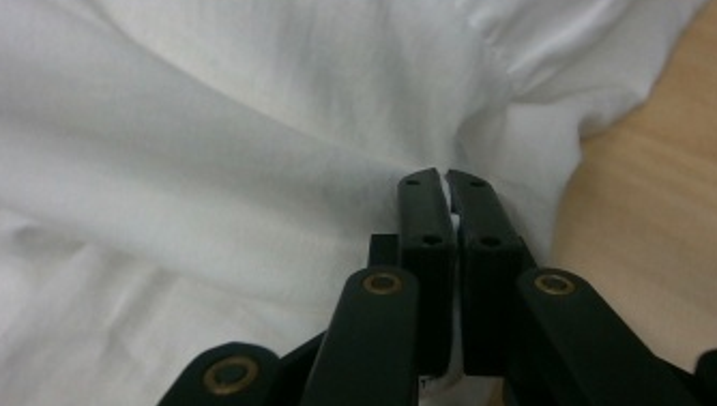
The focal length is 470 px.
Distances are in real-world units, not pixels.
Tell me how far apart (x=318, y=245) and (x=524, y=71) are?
67mm

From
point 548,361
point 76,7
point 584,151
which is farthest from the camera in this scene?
point 76,7

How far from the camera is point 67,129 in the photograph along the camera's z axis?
128mm

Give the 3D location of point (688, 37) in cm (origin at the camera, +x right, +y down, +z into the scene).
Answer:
(9.8, -4.9, 13.0)

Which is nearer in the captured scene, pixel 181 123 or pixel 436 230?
pixel 436 230

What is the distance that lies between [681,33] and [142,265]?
0.525ft

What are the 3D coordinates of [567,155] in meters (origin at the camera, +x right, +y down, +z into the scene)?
(0.046, -0.010, 0.100)

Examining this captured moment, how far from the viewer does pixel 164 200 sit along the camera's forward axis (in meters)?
0.12

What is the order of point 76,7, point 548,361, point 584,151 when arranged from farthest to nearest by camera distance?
point 76,7 > point 584,151 > point 548,361

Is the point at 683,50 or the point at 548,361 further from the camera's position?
the point at 683,50

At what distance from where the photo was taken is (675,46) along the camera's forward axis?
123 mm

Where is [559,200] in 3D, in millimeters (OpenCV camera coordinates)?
(43, 0, 97)

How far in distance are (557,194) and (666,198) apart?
40 millimetres

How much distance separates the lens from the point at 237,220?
0.369 ft

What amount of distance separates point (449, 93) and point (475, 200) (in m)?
0.04

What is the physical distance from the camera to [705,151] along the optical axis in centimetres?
11.8

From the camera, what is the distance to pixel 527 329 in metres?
0.07

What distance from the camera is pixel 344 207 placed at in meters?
0.11

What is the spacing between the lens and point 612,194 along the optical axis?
0.12 meters

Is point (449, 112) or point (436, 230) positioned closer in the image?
point (436, 230)

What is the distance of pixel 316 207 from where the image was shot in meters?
0.11

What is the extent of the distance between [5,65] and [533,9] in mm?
147

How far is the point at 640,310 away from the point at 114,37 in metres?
0.16
